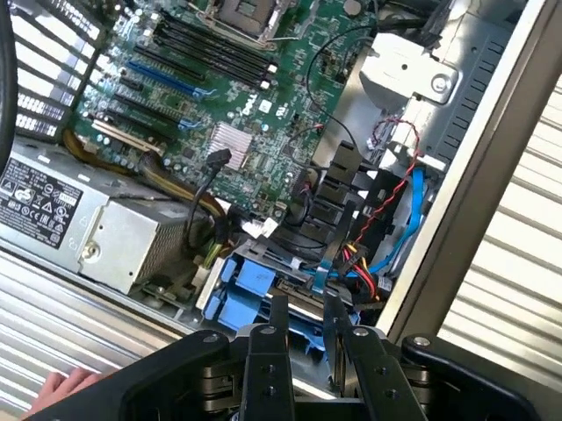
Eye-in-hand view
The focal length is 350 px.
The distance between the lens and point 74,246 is 26.8 cm.
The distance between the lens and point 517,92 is 25.1 cm.
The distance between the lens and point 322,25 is 40.6 cm.
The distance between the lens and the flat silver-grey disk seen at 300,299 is 27.8 cm.
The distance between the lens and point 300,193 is 40.7 cm.
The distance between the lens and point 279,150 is 41.1 cm.
